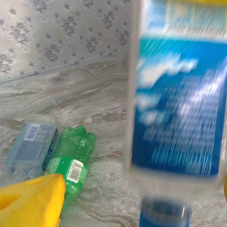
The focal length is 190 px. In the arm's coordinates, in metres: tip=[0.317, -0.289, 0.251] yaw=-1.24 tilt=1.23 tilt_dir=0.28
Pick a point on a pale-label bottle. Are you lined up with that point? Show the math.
Pale-label bottle: pixel (29, 146)
Spot straight below the gripper: (143, 183)
Offset right in the image ≈ -0.151 m
Offset up in the image ≈ 0.122 m
Image right, in the arm's axes = (cos(yaw), sin(yaw)) = (cos(-1.24), sin(-1.24)) = (0.325, -0.946)
Image up, in the arm's axes = (-sin(yaw), cos(yaw)) = (0.946, 0.325)
Move = offset right × image right + offset up × image up = -0.151 × (0.325, -0.946) + 0.122 × (0.946, 0.325) = (0.066, 0.182) m
New position = tip + move = (0.317, -0.289) + (0.066, 0.182) = (0.383, -0.107) m
Distance to move = √(0.066² + 0.182²) = 0.194 m
Lined up (within 0.02 m)? 0.194 ≥ 0.02, so no
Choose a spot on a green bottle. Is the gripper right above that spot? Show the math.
Green bottle: pixel (72, 163)
Spot straight below the gripper: (143, 183)
Offset right in the image ≈ -0.080 m
Offset up in the image ≈ 0.099 m
Image right, in the arm's axes = (cos(yaw), sin(yaw)) = (cos(-1.24), sin(-1.24)) = (0.325, -0.946)
Image up, in the arm's axes = (-sin(yaw), cos(yaw)) = (0.946, 0.325)
Move = offset right × image right + offset up × image up = -0.080 × (0.325, -0.946) + 0.099 × (0.946, 0.325) = (0.068, 0.108) m
New position = tip + move = (0.317, -0.289) + (0.068, 0.108) = (0.385, -0.181) m
Distance to move = √(0.068² + 0.108²) = 0.128 m
Lined up (within 0.02 m)? 0.128 ≥ 0.02, so no
